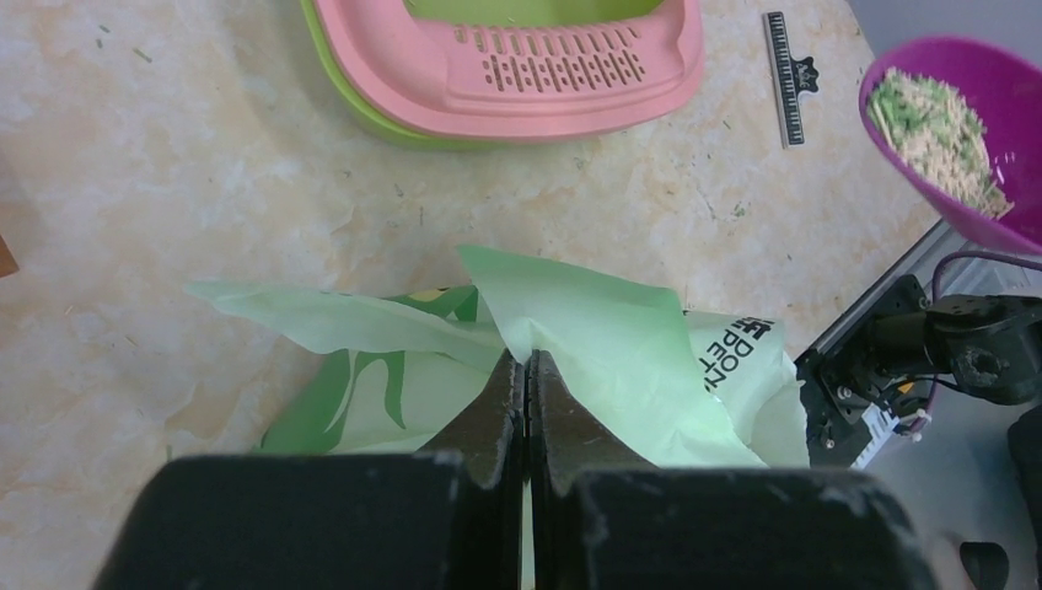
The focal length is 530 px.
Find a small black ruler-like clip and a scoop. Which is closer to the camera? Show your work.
Small black ruler-like clip: pixel (794, 70), depth ≈ 55.3 cm
Scoop: pixel (993, 76), depth ≈ 19.1 cm
Compare the depths: 19.1 < 55.3
Closer to the camera: scoop
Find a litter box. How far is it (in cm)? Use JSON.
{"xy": [554, 70], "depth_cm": 33.3}
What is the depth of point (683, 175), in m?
0.49
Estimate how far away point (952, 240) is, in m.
0.65
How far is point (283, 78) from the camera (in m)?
0.36
